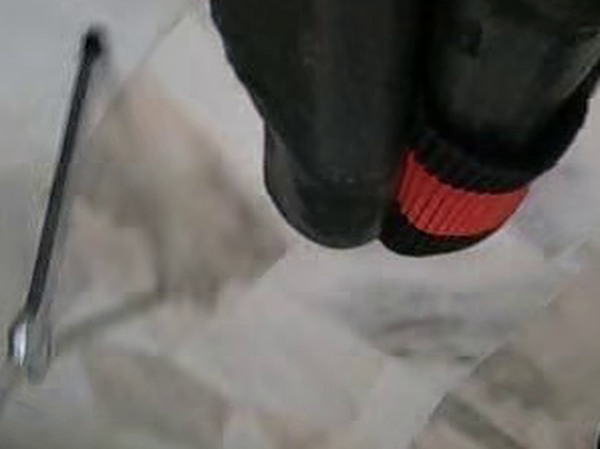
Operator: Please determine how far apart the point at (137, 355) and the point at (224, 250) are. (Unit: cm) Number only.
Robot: 31.5
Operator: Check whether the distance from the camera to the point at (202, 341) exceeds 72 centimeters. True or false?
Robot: true
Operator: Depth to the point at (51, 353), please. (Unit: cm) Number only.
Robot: 91.7
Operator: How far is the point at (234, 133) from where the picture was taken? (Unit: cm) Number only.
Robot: 99.4
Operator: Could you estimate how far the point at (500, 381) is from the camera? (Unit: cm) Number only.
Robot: 116.3
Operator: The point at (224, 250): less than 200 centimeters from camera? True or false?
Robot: true
